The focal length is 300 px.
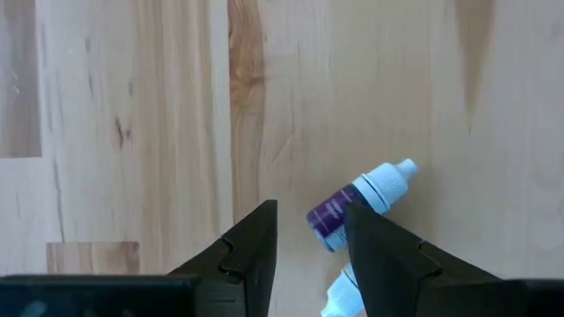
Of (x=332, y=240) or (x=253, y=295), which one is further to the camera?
(x=332, y=240)

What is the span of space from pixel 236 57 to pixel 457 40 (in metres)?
0.097

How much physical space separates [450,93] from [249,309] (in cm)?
12.1

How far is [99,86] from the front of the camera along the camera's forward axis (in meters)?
0.137

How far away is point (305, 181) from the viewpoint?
0.133 metres

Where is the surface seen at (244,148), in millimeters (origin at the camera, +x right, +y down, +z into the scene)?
(-16, -4, 134)

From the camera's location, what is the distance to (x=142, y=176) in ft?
0.447

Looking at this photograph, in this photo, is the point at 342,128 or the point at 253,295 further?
the point at 342,128

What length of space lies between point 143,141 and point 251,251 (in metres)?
0.092

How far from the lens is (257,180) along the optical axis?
13.4cm

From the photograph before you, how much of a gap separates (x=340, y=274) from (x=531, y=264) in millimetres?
85

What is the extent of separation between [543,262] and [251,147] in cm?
13.8

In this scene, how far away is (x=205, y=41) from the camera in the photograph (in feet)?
0.442

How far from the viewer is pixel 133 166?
0.137m

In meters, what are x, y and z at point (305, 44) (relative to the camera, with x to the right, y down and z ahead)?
(0.010, -0.050, 0.133)

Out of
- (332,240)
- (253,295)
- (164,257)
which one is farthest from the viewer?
(164,257)

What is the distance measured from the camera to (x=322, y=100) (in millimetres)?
132

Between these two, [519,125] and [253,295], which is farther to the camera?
[519,125]

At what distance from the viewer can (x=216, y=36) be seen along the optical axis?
0.442 ft

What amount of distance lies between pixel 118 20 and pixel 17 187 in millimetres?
89

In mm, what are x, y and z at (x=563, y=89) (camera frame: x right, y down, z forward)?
(122, -30, 127)

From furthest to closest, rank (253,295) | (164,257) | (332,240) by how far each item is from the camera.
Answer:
(164,257), (332,240), (253,295)

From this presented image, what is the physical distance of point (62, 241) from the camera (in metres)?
0.138
